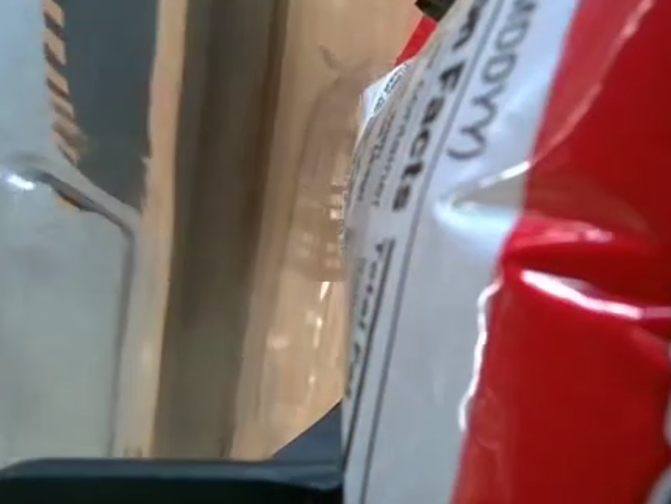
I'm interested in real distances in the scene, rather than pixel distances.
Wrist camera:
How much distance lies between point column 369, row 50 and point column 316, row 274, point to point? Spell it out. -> seven centimetres
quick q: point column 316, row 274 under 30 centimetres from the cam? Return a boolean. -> true
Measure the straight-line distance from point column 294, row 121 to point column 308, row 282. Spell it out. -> five centimetres
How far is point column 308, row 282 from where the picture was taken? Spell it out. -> sixteen centimetres
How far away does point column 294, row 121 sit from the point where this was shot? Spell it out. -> fifteen centimetres
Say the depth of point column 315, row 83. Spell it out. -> fourteen centimetres
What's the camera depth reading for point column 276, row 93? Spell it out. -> fifteen centimetres
